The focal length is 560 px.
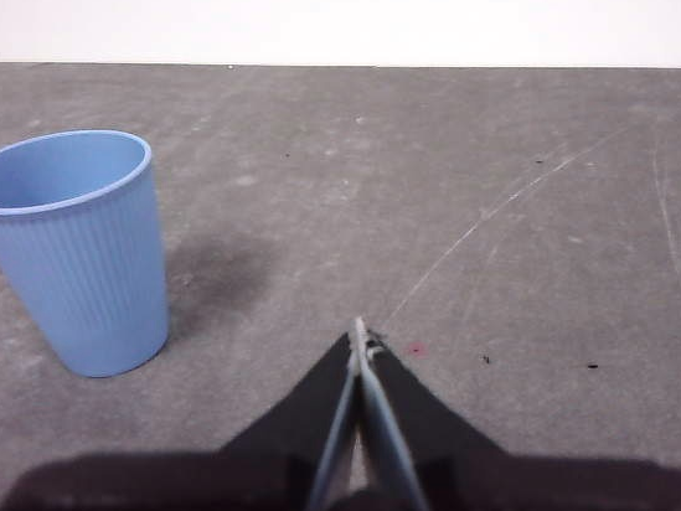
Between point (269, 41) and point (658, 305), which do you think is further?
point (269, 41)

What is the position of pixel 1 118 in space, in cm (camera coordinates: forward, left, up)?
(61.1, 36.3, 14.7)

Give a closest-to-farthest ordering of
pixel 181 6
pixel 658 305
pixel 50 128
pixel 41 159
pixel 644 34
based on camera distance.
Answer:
pixel 41 159, pixel 658 305, pixel 50 128, pixel 644 34, pixel 181 6

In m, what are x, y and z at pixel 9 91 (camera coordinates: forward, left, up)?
(0.689, 0.401, 0.200)

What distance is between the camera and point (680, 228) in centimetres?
37.8

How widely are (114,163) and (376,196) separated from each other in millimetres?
204

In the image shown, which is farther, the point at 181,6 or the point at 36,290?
the point at 181,6

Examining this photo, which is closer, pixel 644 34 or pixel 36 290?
pixel 36 290

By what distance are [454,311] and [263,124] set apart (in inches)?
13.34

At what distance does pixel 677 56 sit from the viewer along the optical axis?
2.152 feet

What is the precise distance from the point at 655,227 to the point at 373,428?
35.3 cm

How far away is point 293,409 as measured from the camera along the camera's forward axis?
0.302 feet

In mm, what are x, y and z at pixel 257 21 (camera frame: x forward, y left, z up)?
(713, 106, 299)

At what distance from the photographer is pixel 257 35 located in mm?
723

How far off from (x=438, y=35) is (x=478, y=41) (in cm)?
5.0

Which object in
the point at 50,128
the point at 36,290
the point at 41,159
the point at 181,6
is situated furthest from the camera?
the point at 181,6

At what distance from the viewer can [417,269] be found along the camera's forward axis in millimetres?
358

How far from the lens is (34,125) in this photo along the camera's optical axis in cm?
59.1

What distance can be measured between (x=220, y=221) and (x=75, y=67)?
496 millimetres

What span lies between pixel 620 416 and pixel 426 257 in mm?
152

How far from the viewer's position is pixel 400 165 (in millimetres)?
484

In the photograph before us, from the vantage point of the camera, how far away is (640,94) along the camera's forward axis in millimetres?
600

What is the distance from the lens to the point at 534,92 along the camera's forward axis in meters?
0.62
